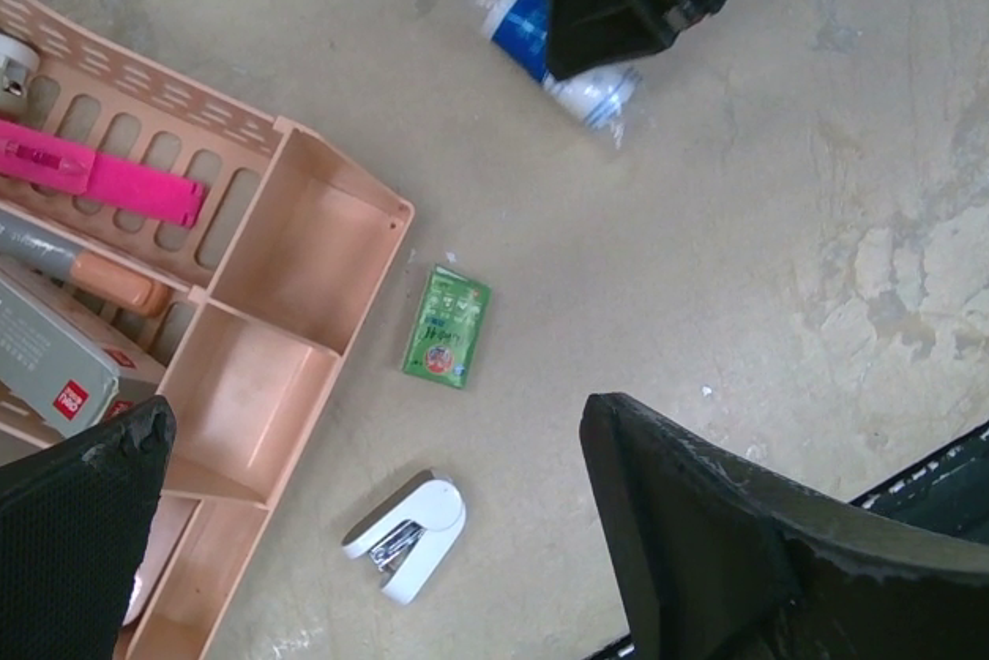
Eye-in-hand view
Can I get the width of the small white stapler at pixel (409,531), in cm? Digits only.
6

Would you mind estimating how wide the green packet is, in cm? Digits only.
3

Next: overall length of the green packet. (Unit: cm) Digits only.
6

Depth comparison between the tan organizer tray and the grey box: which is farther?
tan organizer tray

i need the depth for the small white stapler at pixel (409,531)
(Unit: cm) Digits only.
34

